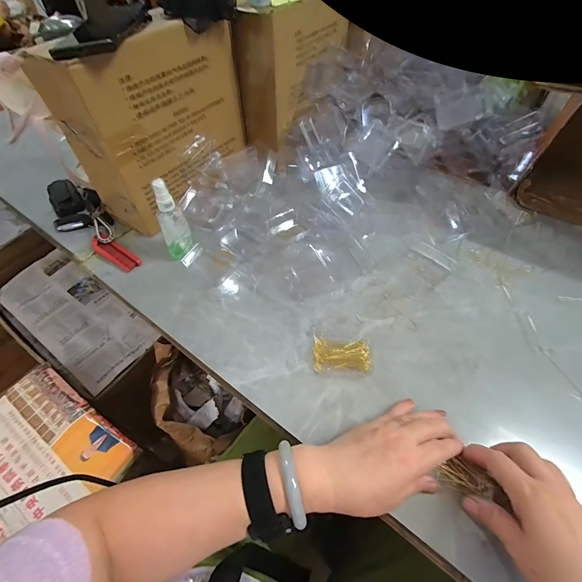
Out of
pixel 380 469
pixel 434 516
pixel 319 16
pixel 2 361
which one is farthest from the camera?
pixel 2 361

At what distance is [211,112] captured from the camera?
530mm

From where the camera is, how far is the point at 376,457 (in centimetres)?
28.8

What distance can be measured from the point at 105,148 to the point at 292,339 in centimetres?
38.4

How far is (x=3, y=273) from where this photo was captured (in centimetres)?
93.7

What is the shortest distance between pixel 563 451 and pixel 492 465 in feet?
0.425

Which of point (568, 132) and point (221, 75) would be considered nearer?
point (221, 75)

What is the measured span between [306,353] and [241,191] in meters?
0.347

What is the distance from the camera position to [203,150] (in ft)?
1.828

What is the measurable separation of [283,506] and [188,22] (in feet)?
1.995

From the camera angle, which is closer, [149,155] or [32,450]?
[149,155]

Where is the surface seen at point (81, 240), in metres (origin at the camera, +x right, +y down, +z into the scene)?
(-0.384, -0.092, 0.540)

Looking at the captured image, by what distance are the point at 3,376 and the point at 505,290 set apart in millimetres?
1507

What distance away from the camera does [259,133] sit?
0.624 m

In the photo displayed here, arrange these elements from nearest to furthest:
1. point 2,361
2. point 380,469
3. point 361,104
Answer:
point 380,469
point 361,104
point 2,361

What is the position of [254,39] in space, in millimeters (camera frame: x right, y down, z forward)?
(-62, -425, 499)

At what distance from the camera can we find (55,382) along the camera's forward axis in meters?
0.673

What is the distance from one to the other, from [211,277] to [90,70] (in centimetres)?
30.4

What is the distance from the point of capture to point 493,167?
627 millimetres

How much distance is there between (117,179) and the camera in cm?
45.5

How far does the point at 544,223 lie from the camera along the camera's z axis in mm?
563

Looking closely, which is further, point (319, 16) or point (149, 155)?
point (319, 16)

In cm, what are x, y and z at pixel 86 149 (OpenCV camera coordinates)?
(-32.1, -22.1, 45.8)
